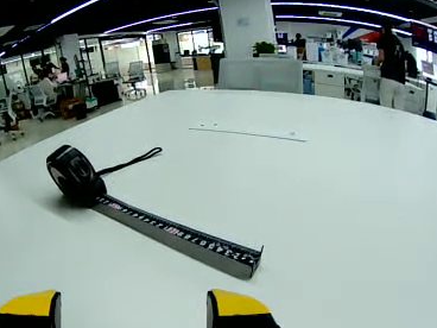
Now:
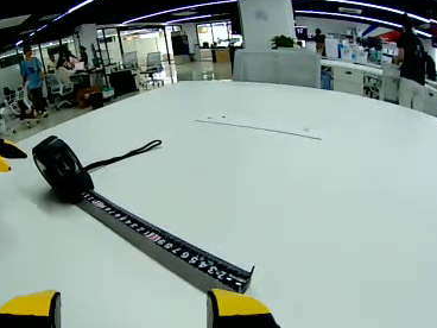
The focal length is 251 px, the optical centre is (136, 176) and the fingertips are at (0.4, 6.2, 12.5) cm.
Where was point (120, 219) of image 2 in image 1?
[139, 218]
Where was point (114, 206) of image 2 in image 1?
[130, 207]
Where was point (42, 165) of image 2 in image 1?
[57, 173]
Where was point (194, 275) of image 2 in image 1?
[213, 258]
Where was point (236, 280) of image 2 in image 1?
[249, 259]
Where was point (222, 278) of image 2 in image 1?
[238, 258]
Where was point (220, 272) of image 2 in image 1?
[235, 254]
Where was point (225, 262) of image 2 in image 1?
[238, 245]
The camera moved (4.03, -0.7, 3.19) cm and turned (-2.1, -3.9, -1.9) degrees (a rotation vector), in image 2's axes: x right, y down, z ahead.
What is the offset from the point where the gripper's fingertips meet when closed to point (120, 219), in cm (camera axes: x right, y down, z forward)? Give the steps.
Same point in image 1: (139, 218)
Lens distortion: small
With the camera's turn undone = (139, 218) rotated by (2.1, 3.9, 1.9) degrees = (155, 209)
Shift in x = 155 - 120 = 35 px
Pixels from centre = 155 - 136 = 19 px
Depth = (focal length × move right - pixels from centre × move ahead) / shift = (251 × 4.03 - 19 × 3.19) / 35 = (1011.53 - 60.61) / 35 = 950.92 / 35 = 27.2 cm
Right of the camera = (x - centre x) × depth / focal length = (120 - 136) × 27.2 / 251 = -1.7 cm
Down from the camera = (y - centre y) × depth / focal length = (219 - 176) × 27.2 / 251 = 4.7 cm
Offset = (right, down, depth) - fingertips = (-1.7, 4.7, 27.2) - (0.4, 6.2, 12.5) = (-2.1, -1.5, 14.7) cm
Between the fingers? no
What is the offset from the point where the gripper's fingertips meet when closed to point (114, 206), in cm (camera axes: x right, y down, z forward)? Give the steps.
Same point in image 1: (130, 207)
Lens distortion: small
With the camera's turn undone = (130, 207) rotated by (2.1, 3.9, 1.9) degrees = (146, 198)
Shift in x = 146 - 114 = 32 px
Pixels from centre = 146 - 136 = 10 px
Depth = (focal length × move right - pixels from centre × move ahead) / shift = (251 × 4.03 - 10 × 3.19) / 32 = (1011.53 - 31.9) / 32 = 979.63 / 32 = 30.6 cm
Right of the camera = (x - centre x) × depth / focal length = (114 - 136) × 30.6 / 251 = -2.7 cm
Down from the camera = (y - centre y) × depth / focal length = (206 - 176) × 30.6 / 251 = 3.7 cm
Offset = (right, down, depth) - fingertips = (-2.7, 3.7, 30.6) - (0.4, 6.2, 12.5) = (-3.1, -2.5, 18.1) cm
Between the fingers? no
